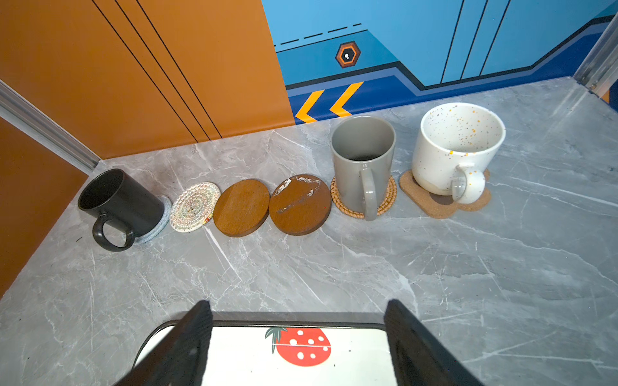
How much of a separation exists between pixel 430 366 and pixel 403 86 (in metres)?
0.51

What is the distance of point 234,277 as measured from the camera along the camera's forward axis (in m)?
0.33

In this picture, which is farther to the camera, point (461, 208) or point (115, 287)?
point (115, 287)

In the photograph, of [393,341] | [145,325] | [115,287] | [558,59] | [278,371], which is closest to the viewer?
[393,341]

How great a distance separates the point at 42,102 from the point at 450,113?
845mm

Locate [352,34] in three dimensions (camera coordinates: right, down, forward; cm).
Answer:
(7.8, -26.8, 38.9)

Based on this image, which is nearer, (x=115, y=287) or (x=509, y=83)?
(x=115, y=287)

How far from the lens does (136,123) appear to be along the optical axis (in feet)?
1.73

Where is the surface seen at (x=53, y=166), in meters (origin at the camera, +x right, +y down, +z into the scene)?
(-0.664, -0.063, 0.537)

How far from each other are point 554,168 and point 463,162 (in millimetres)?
192

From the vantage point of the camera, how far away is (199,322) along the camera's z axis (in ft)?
0.27

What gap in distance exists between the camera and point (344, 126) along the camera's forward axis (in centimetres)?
29.6

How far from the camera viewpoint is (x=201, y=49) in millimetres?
403

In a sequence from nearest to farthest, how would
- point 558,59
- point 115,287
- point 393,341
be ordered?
point 393,341
point 115,287
point 558,59

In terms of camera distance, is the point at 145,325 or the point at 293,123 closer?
the point at 145,325

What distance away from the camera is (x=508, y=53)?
1.374 feet

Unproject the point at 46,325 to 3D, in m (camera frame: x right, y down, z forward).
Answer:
(-0.435, 0.207, 0.350)

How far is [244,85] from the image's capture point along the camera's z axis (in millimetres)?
459

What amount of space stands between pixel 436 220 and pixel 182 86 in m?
0.54

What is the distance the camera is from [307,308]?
293 mm

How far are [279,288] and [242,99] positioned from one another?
384 mm

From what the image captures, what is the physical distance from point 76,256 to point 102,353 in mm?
218

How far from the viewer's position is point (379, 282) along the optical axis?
0.29 metres
